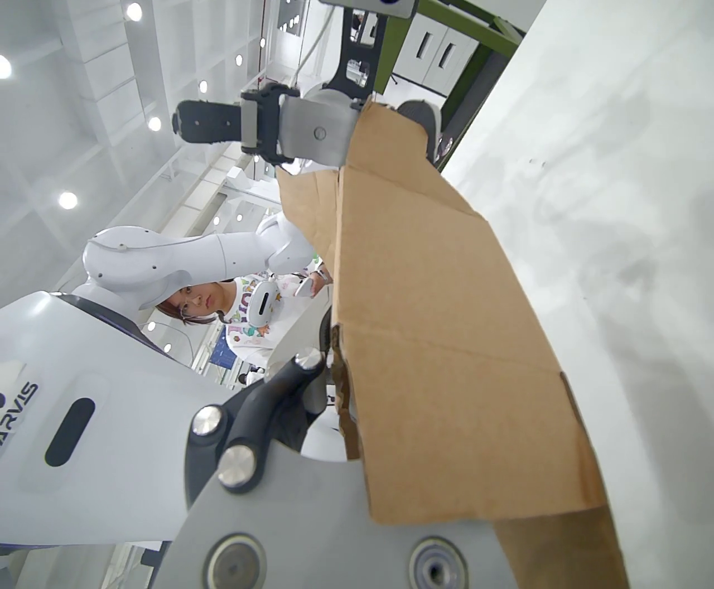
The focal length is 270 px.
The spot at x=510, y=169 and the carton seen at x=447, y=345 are 30.6 centimeters apart.
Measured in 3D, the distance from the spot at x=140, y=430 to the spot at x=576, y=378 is 44.3 centimeters.
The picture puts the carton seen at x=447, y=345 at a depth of 7.9 centimeters.
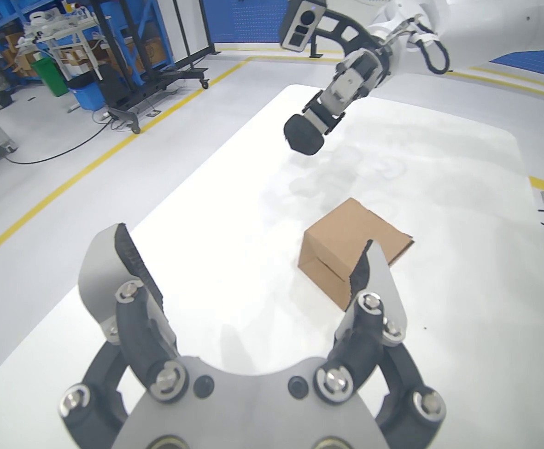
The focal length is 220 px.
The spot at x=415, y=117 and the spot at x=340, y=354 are 66.1 centimeters apart.
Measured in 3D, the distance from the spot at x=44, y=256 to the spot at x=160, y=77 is 206.3 centimeters.
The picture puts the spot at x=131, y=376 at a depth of 21.2 centimeters.
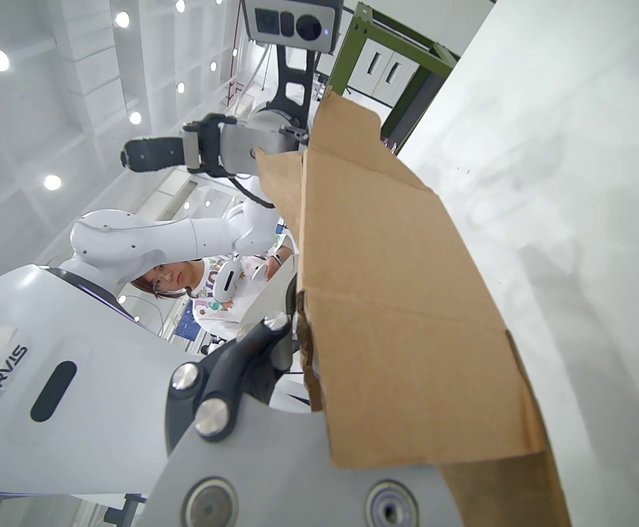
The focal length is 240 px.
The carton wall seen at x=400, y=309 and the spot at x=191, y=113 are 630.7 centimeters apart.
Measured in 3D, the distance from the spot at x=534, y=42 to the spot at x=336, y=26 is 23.3 centimeters.
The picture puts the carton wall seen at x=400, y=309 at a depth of 7.8 centimeters.
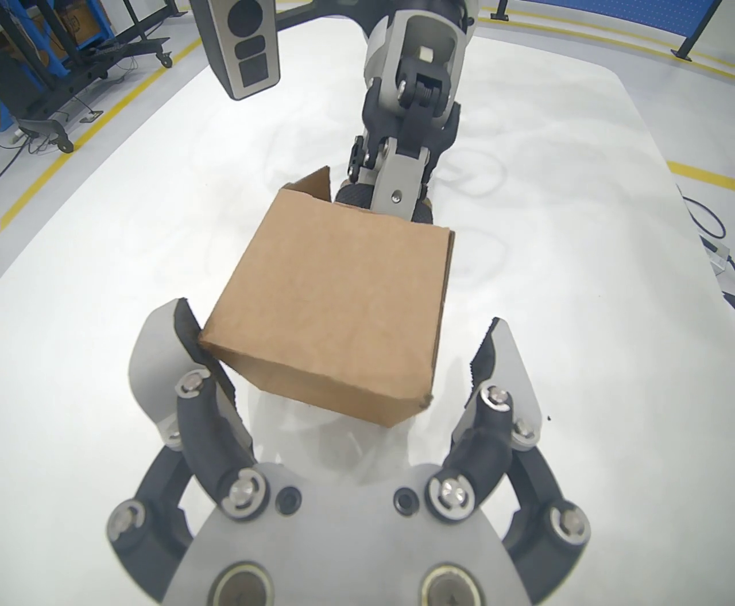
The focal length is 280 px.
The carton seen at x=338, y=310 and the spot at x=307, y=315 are 1.2 centimeters apart.
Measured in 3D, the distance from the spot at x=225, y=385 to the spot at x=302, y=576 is 6.0 centimeters.
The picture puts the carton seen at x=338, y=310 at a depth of 10.2 centimeters.
